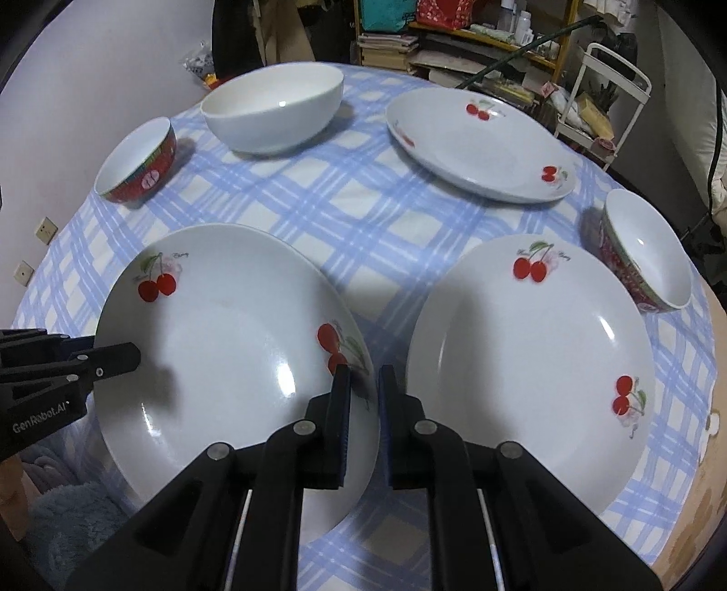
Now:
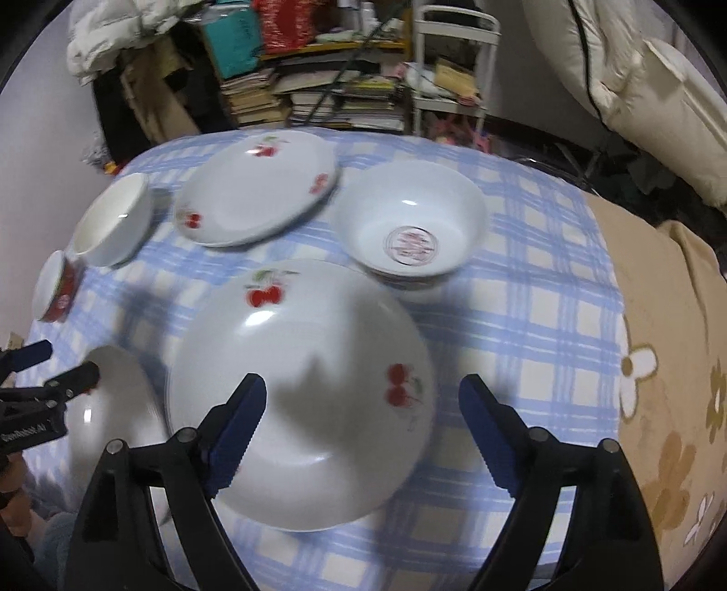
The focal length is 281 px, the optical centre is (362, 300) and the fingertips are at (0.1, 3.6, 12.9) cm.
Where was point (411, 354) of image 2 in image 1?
[643, 369]
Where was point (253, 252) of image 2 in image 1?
[500, 213]
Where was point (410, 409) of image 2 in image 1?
[632, 418]
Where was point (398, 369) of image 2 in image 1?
[626, 381]
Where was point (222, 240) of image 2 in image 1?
[461, 182]
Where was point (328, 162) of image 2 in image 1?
[556, 157]
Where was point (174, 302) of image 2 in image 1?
[378, 227]
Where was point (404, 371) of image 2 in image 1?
[631, 383]
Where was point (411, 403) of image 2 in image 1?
[633, 413]
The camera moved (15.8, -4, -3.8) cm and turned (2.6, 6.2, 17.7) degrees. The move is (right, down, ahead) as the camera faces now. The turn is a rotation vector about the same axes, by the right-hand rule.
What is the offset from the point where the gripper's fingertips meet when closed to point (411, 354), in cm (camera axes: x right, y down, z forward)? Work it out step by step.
Same point in image 1: (643, 369)
Lens distortion: too large to triangulate
Depth by eye ≈ 17.5 cm
Right of the camera = (x - centre x) * depth / focal length = (411 - 362) * 17.5 / 281 = 3.1 cm
Down from the camera = (y - centre y) * depth / focal length = (354 - 300) * 17.5 / 281 = 3.4 cm
Offset = (right, down, depth) - fingertips = (3.1, 3.4, 17.5) - (0.1, 3.6, 12.9) = (3.0, -0.2, 4.6) cm
If I closed now, would that point be between the fingertips? no
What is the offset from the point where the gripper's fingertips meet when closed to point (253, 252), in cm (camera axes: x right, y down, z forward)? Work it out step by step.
Same point in image 1: (500, 213)
Lens distortion: too large to triangulate
Depth by eye ≈ 23.7 cm
Right of the camera ≈ -9.9 cm
Down from the camera ≈ -4.3 cm
Offset = (right, down, depth) - fingertips = (-9.9, -4.3, 23.7) - (0.1, 3.6, 12.9) = (-10.0, -7.9, 10.8) cm
If I closed now, would that point be between the fingertips? no
